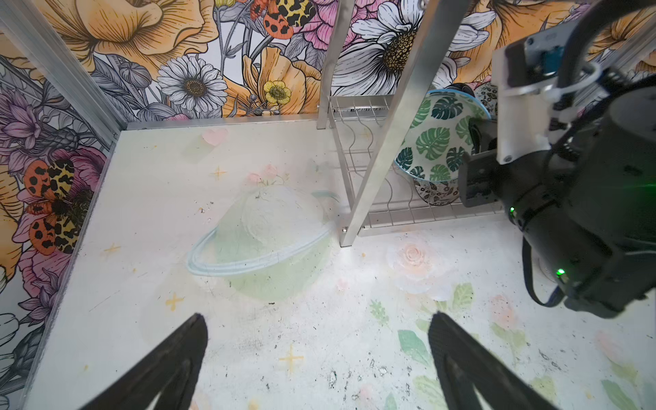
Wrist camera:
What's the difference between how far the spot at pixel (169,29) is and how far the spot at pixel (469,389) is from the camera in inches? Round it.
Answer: 12 in
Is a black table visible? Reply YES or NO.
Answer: NO
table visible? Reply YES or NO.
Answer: YES
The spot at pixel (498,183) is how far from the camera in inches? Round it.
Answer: 9 in
